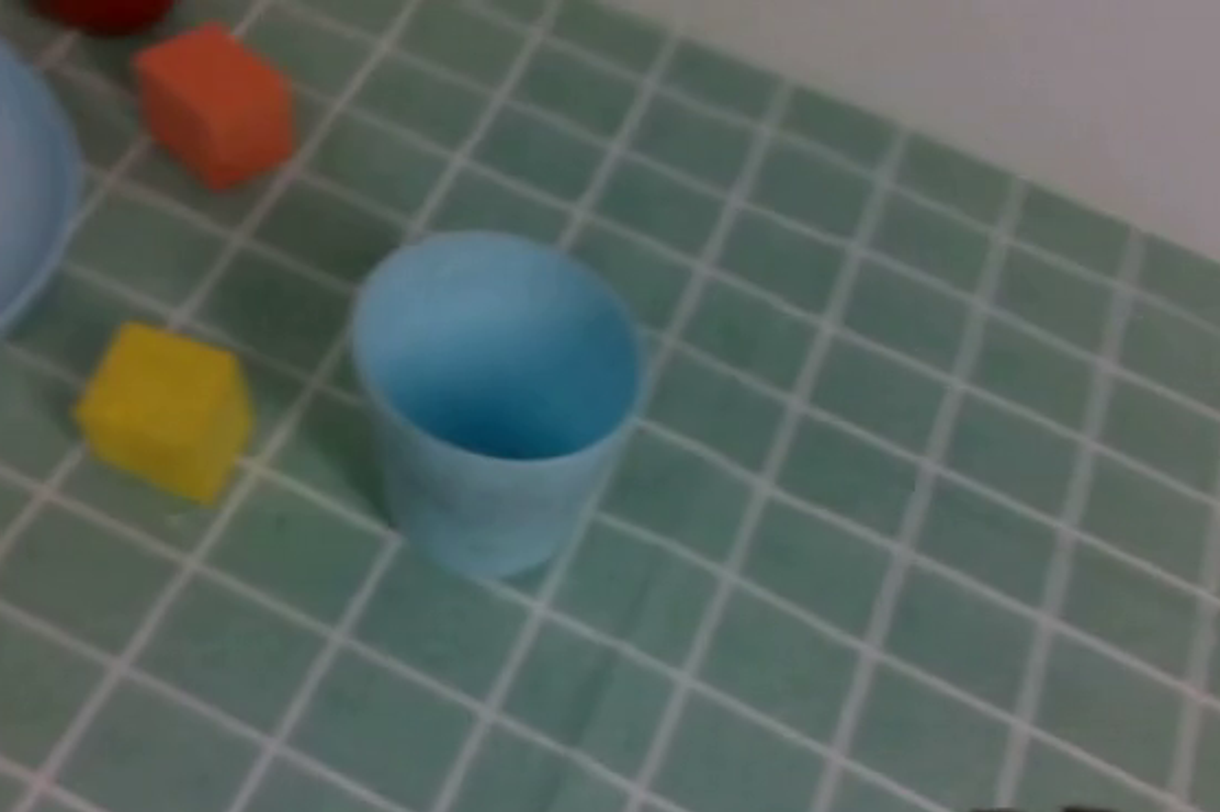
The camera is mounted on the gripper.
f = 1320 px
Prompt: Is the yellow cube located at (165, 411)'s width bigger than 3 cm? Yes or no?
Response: Yes

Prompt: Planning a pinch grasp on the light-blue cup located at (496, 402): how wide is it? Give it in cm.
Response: 7.4 cm

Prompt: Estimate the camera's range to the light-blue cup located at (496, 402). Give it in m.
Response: 0.412 m

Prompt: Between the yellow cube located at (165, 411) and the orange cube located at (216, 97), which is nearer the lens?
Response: The yellow cube

